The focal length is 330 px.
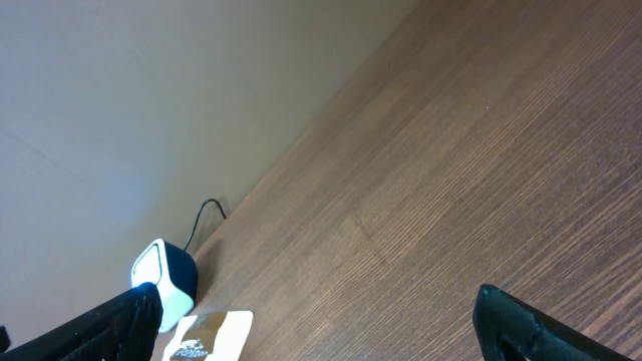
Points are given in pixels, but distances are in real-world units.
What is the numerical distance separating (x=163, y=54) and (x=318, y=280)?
435 mm

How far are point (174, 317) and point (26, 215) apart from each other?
318 millimetres

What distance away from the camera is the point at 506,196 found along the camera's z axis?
0.797 ft

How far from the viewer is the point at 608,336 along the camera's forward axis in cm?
15.9

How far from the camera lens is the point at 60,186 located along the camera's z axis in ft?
1.80

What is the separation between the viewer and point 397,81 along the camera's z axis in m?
0.47

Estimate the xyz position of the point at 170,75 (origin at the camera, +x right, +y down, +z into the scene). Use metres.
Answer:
(-0.244, -0.171, 0.533)

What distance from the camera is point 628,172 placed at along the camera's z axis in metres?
0.20

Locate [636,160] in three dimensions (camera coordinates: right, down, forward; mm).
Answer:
(194, -11, 196)

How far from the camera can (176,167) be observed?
58.7cm

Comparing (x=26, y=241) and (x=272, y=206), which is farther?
(x=26, y=241)

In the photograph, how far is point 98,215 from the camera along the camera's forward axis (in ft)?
1.91

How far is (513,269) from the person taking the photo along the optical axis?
209 mm

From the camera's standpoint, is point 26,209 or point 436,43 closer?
point 436,43

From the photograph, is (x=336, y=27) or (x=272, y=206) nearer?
(x=272, y=206)

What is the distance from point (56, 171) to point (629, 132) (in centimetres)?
71.9

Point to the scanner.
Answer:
(161, 279)

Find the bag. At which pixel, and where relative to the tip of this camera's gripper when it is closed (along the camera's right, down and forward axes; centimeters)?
(206, 336), offset (-14.7, 17.2, 33.1)

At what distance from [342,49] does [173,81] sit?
0.30 meters
